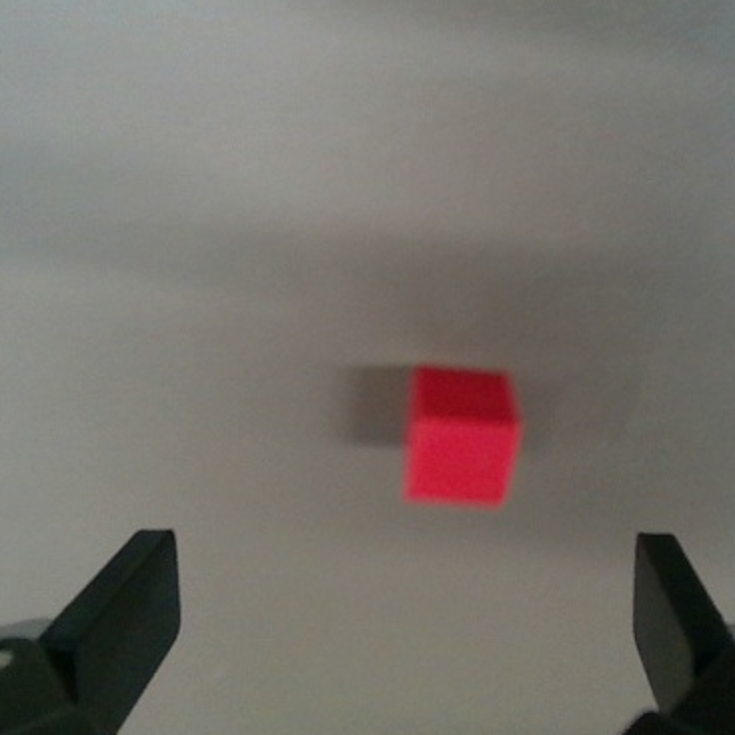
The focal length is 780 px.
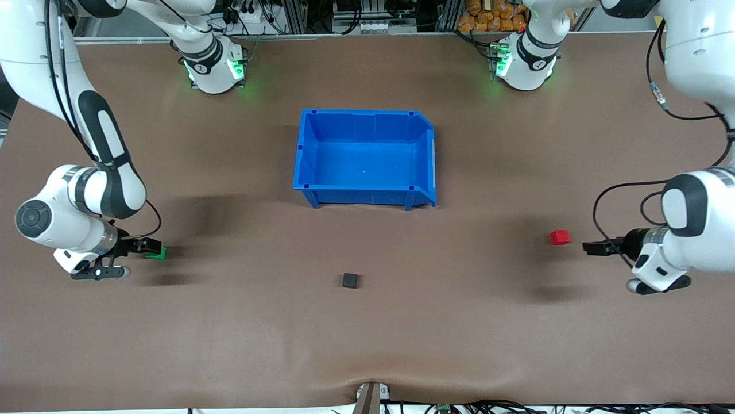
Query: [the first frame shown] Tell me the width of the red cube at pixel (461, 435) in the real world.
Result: 0.037 meters
